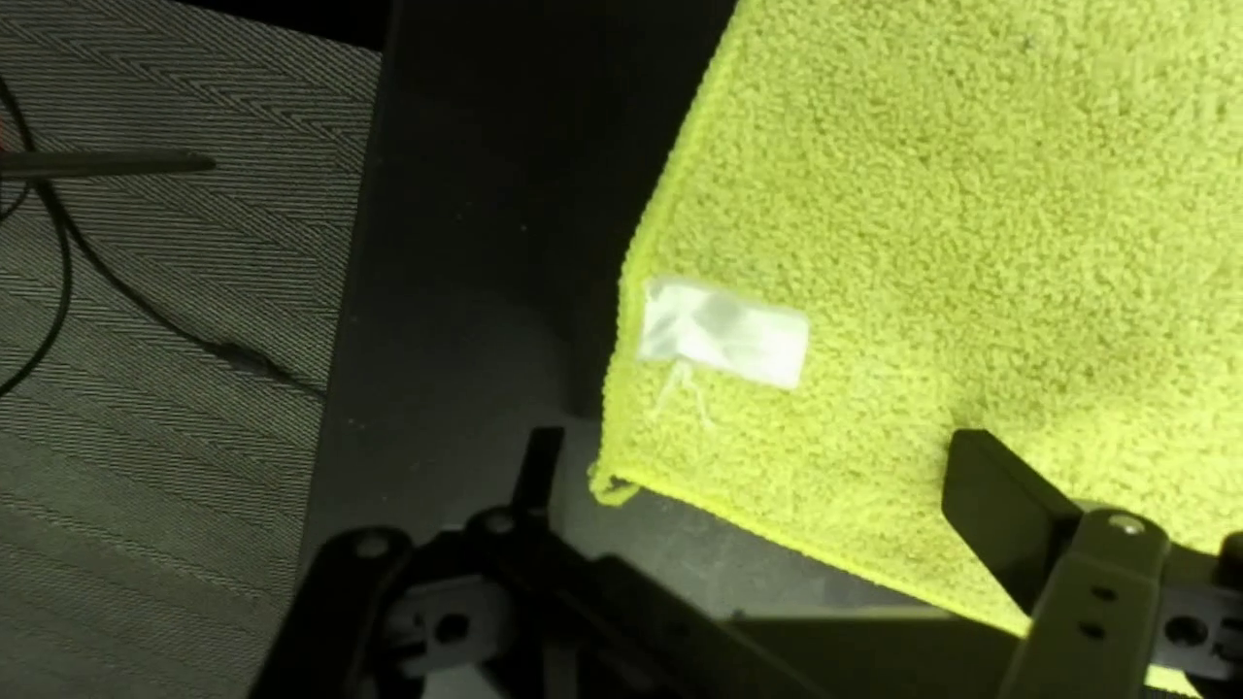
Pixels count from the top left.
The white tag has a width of 2 cm.
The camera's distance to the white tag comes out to 16 cm.
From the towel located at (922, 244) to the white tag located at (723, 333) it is 5 cm.
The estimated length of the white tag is 4 cm.
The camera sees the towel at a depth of 15 cm.
